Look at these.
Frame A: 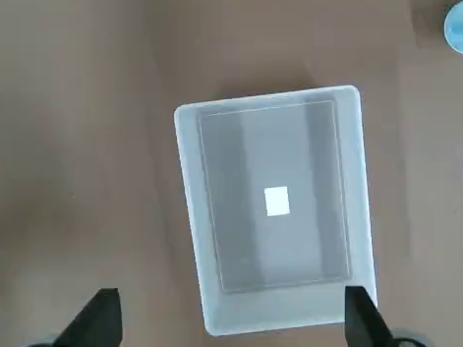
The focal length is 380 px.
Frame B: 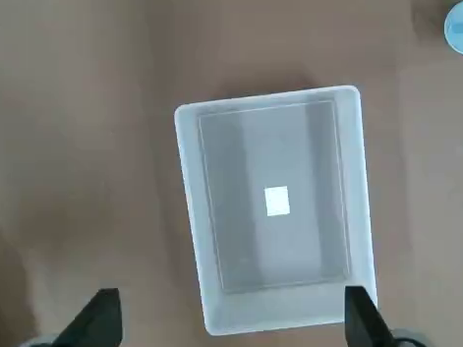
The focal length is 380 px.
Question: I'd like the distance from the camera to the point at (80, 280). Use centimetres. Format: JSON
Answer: {"result_cm": 65.1}

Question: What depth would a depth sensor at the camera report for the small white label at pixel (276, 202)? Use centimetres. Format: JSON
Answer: {"result_cm": 60.2}

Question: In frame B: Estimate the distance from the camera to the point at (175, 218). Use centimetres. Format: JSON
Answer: {"result_cm": 62.0}

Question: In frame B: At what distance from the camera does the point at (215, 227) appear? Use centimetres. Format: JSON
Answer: {"result_cm": 61.7}

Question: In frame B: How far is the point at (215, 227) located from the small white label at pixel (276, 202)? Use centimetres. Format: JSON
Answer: {"result_cm": 10.6}

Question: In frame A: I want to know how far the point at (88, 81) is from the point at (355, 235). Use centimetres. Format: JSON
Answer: {"result_cm": 46.9}

